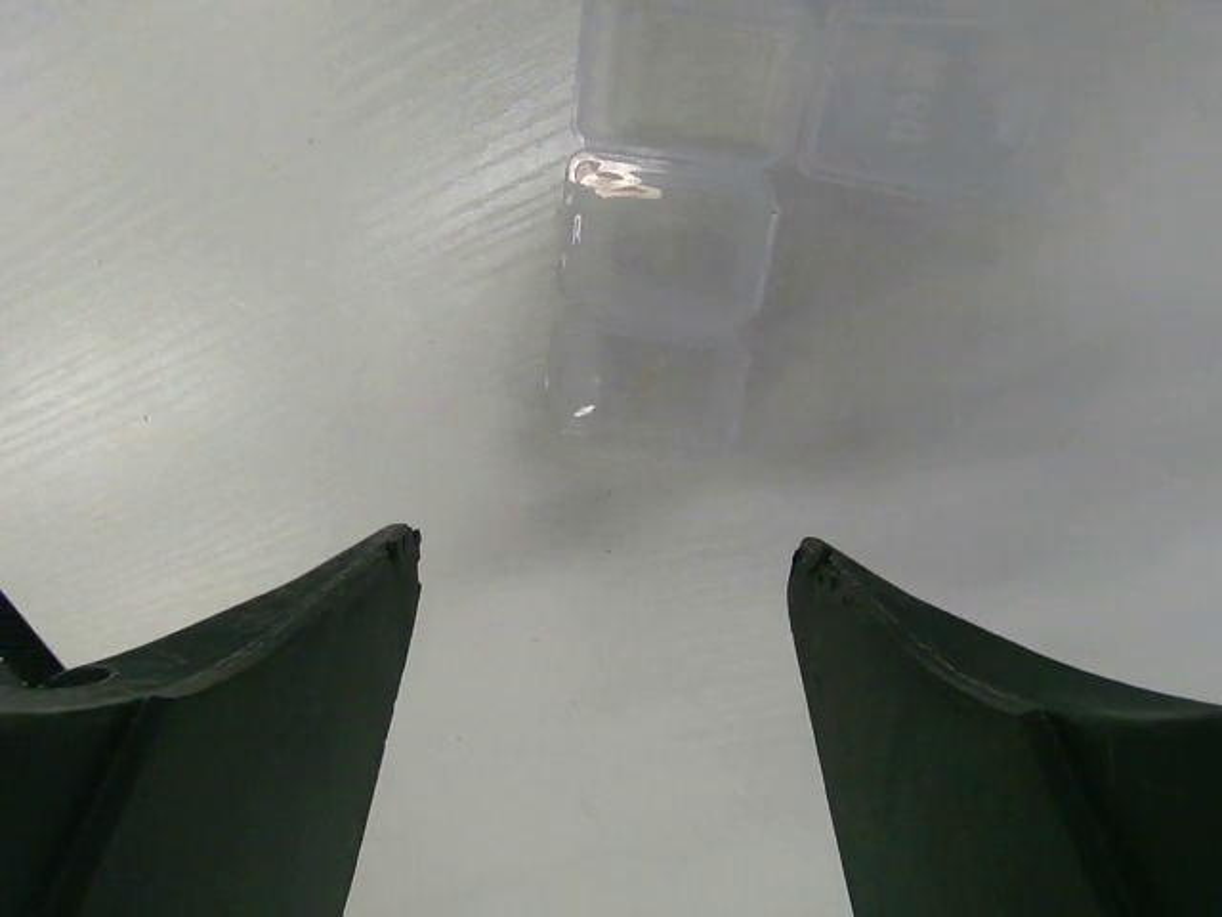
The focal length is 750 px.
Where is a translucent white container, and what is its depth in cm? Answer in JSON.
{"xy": [663, 239], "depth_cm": 15.9}
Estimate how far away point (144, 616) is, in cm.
22.4
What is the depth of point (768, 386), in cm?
17.0
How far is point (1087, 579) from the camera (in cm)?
18.0
